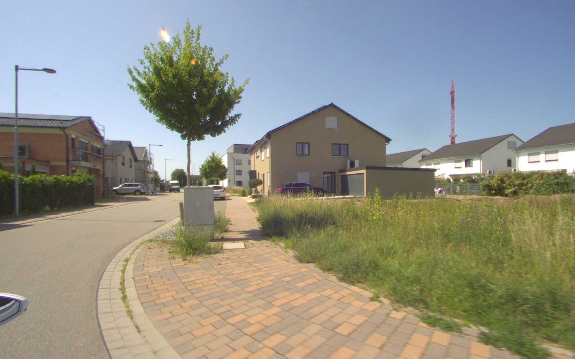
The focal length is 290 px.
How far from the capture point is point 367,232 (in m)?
7.03

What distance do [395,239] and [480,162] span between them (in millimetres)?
50138

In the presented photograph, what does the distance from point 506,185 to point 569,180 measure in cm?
566

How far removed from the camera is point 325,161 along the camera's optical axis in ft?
99.8

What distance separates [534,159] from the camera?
39.3 m

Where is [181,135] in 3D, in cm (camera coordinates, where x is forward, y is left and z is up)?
(942, 339, 154)

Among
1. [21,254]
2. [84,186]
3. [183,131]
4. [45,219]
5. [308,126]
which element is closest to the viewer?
[21,254]

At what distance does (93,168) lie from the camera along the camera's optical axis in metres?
27.6

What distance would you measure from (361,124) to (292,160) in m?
8.56

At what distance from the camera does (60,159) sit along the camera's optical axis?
24.7m

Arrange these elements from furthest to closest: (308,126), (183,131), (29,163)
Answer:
(308,126) → (29,163) → (183,131)

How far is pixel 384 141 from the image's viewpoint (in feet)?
105

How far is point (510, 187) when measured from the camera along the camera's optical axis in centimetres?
2945

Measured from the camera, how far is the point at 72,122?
2612 cm

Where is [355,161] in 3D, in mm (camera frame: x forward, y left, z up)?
(30268, -6913, 2297)

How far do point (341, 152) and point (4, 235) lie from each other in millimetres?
26844

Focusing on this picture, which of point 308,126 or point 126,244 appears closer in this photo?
point 126,244

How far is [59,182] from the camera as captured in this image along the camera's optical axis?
54.1 ft

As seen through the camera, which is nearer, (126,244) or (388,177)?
(126,244)

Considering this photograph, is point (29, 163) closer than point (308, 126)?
Yes

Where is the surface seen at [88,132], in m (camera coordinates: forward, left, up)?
(28.20, 19.12, 4.86)

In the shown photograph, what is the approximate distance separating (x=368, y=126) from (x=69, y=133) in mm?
28131

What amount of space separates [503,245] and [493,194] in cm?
3190
